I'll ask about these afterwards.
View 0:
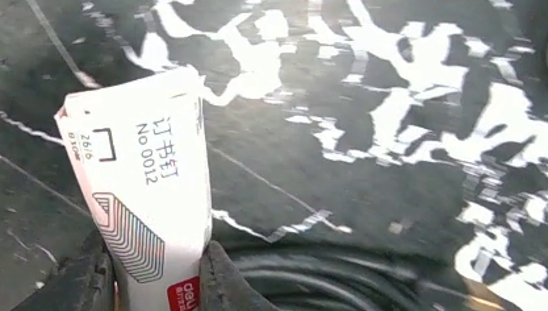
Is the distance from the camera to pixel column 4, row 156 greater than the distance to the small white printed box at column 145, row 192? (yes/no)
Yes
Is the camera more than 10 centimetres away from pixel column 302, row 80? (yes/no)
Yes
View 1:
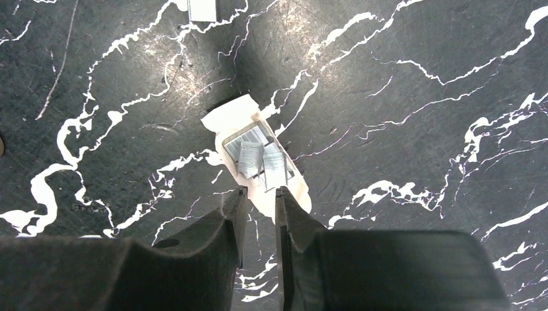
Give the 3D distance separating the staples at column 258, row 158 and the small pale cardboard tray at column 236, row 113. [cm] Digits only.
2.7
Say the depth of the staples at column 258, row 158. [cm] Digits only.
15.4
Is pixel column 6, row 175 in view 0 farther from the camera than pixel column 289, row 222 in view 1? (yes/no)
Yes
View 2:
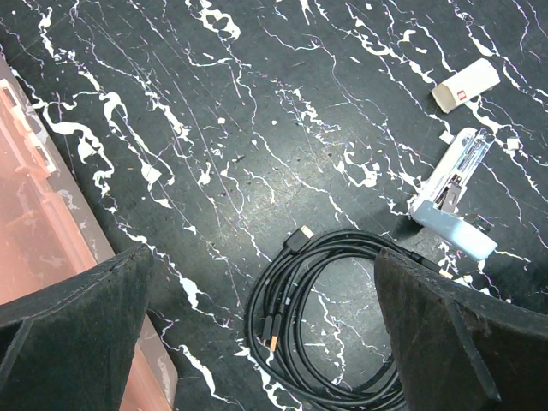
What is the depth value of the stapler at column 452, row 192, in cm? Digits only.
31.8
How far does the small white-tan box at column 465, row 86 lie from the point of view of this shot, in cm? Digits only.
34.3
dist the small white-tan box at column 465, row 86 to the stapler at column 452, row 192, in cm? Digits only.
10.6
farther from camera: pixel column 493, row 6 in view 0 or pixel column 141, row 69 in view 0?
pixel column 493, row 6 in view 0
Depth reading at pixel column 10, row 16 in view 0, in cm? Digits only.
13.9
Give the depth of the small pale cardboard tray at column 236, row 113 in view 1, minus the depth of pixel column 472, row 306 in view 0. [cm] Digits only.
-7.0
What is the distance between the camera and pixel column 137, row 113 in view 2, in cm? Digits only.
33.7
